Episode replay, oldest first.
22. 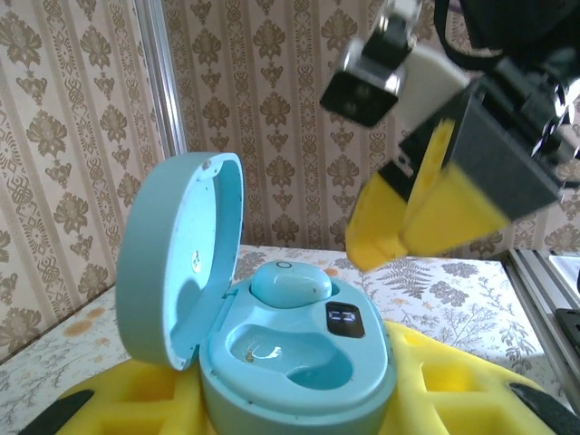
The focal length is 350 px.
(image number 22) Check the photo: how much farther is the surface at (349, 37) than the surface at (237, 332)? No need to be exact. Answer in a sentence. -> The depth of the surface at (349, 37) exceeds that of the surface at (237, 332) by 58 cm.
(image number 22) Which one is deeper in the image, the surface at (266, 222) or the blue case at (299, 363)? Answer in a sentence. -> Between the blue case at (299, 363) and the surface at (266, 222), the more distant from the lens is the surface at (266, 222).
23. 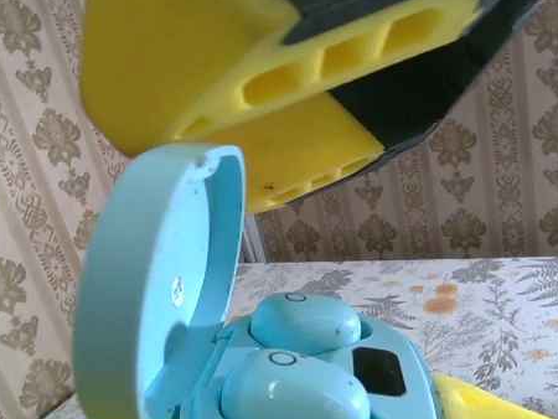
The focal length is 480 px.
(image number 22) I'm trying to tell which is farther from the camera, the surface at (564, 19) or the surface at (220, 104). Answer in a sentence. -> Checking the surface at (564, 19) against the surface at (220, 104), the farther from the camera turns out to be the surface at (220, 104).
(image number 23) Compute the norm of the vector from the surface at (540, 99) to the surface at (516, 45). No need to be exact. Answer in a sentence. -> The surface at (516, 45) lies at a distance from the surface at (540, 99) of about 8 cm.
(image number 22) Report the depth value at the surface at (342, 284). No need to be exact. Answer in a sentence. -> Measured from the camera, the surface at (342, 284) is 10 cm away.
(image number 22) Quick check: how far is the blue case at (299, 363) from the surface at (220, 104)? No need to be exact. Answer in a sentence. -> A straight line from the blue case at (299, 363) to the surface at (220, 104) would be 78 cm long.
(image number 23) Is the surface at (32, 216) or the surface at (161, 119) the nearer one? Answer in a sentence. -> Weighing the surface at (32, 216) against the surface at (161, 119) for camera distance, the nearer is the surface at (161, 119).
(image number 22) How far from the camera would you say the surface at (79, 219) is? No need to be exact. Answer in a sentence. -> From the lens, the surface at (79, 219) is about 62 cm away.
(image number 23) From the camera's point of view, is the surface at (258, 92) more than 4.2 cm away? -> yes
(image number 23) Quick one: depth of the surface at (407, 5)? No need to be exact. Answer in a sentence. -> The depth of the surface at (407, 5) is 6 cm.
